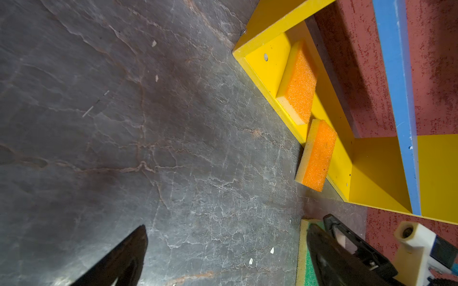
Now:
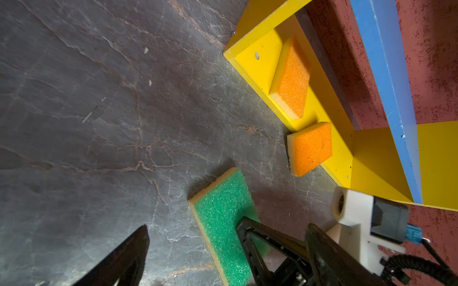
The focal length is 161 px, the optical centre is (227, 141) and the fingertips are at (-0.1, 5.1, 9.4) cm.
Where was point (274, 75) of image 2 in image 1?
[282, 78]
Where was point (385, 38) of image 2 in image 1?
[403, 47]
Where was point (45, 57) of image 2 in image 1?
[45, 43]
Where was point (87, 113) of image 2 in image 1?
[88, 107]
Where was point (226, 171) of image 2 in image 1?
[231, 174]
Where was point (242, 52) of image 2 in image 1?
[252, 52]
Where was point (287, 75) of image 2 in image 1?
[295, 79]
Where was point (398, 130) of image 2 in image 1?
[406, 142]
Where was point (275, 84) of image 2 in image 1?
[282, 87]
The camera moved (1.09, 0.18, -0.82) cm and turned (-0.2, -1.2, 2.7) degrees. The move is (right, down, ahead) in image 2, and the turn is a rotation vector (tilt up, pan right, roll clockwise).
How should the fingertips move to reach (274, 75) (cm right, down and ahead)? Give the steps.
Same point in image 1: (282, 78)
Lens distortion: small
With the camera's turn undone = (282, 78) rotated by (0.2, 1.2, -2.7) degrees = (283, 74)
Disparity in x = 283 − 274 = 9 px, too small to triangulate
Depth ≈ 26.0 cm
Right of the camera ≈ 7.6 cm
Down from the camera ≈ -10.0 cm
Offset = (right, down, depth) − fingertips = (7.6, -10.0, 26.0) − (-0.1, 5.1, 9.4) = (7.7, -15.1, 16.6) cm
Would closing now pinch that exact spot? no
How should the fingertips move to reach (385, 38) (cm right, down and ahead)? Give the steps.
Same point in image 1: (403, 47)
Lens distortion: small
With the camera's turn undone = (403, 47) rotated by (0.2, 1.2, -2.7) degrees = (406, 36)
Disparity in x = 406 − 385 = 21 px
Pixels from centre = 406 − 227 = 179 px
Depth = (focal length × move right − pixels from centre × move ahead) ÷ disparity = (161 × 1.09 − 179 × (-0.82)) ÷ 21 = (175.49 − (-146.78)) ÷ 21 = 322.27 ÷ 21 = 15.3 cm
Right of the camera ≈ 15.0 cm
Down from the camera ≈ -9.2 cm
Offset = (right, down, depth) − fingertips = (15.0, -9.2, 15.3) − (-0.1, 5.1, 9.4) = (15.1, -14.3, 5.9) cm
Would closing now pinch that exact spot? no
